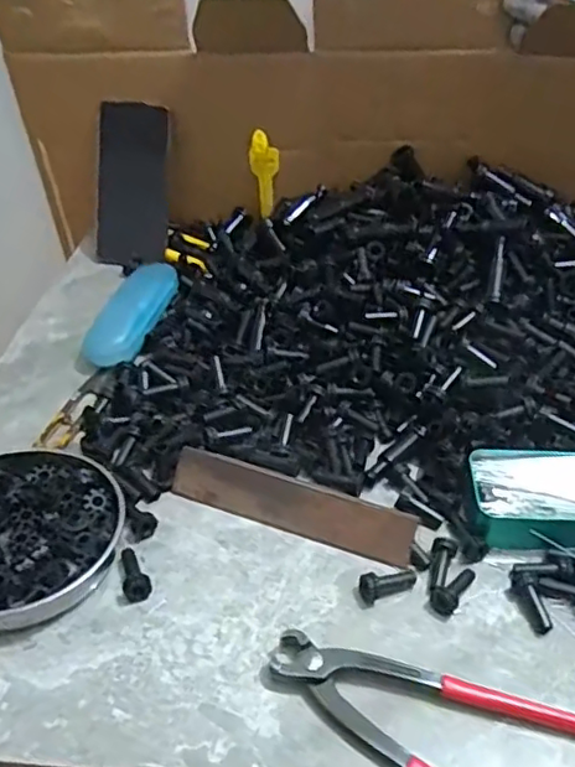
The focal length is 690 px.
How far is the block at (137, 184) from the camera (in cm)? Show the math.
Edges: (135, 102), (131, 267)
Real size across the line of sight ≈ 17.9 cm
Size in the image = √((135 − 131)² + (267 − 102)²) = 165 px
Depth = focal length × real size ÷ size in the image = 690 × 17.9 ÷ 165 = 74.9 cm
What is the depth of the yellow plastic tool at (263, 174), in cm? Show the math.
Edges: (263, 131), (263, 219)
Real size across the line of sight ≈ 9.9 cm
Size in the image = 219 − 131 = 88 px
Depth = focal length × real size ÷ size in the image = 690 × 9.9 ÷ 88 = 77.6 cm
